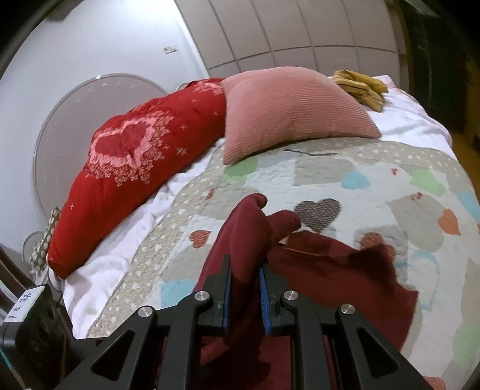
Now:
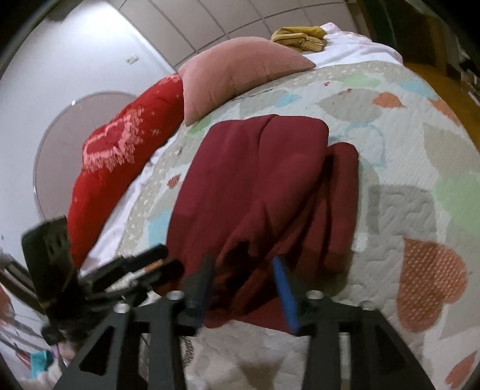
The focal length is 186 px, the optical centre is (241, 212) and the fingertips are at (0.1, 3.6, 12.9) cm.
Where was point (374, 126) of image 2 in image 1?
[434, 259]
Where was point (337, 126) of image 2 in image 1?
[406, 249]
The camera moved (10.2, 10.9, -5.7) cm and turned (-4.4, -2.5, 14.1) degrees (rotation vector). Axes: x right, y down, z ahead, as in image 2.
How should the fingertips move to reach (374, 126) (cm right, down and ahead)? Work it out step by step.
Same point in image 1: (434, 259)
Lens distortion: too large to triangulate
Depth by eye ≈ 19.4 cm
Right of the camera ≈ 19.1 cm
Down from the camera ≈ -12.4 cm
From the fingertips = (right, down, depth) − fingertips = (19.1, -12.4, 19.4) − (0.1, 3.6, 12.9) = (19.0, -16.0, 6.5) cm
Between the fingers? no
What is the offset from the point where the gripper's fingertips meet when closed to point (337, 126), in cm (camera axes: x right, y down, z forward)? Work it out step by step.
Same point in image 1: (406, 249)
Lens distortion: too large to triangulate
Depth by eye ≈ 23.1 cm
Right of the camera ≈ 14.5 cm
Down from the camera ≈ -13.1 cm
From the fingertips = (right, down, depth) − fingertips = (14.5, -13.1, 23.1) − (0.1, 3.6, 12.9) = (14.4, -16.7, 10.2) cm
Between the fingers? no
